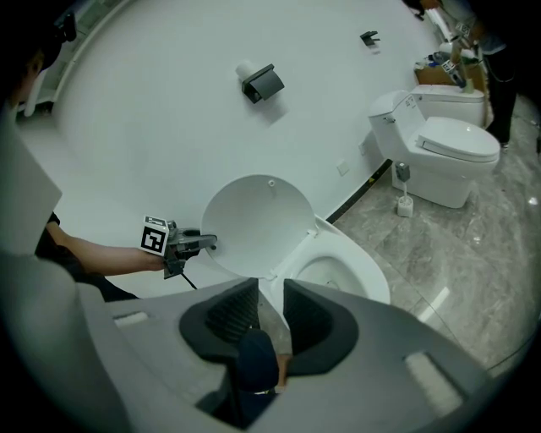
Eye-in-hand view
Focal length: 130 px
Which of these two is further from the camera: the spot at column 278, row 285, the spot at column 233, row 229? spot at column 278, row 285
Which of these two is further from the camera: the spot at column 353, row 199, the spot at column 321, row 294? spot at column 353, row 199
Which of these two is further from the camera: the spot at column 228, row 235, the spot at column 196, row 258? spot at column 196, row 258
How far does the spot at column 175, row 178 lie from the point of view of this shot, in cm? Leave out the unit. 61.5
